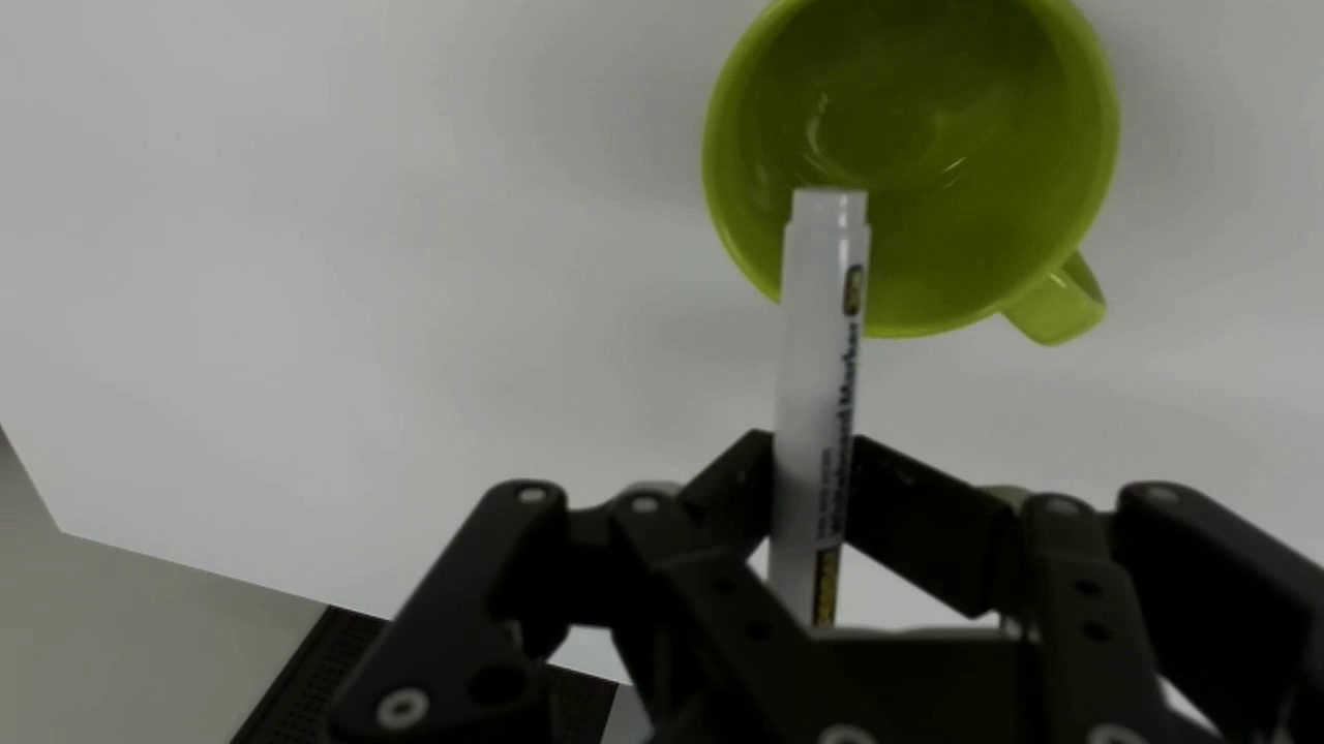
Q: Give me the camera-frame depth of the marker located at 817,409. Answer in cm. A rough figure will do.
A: 14 cm
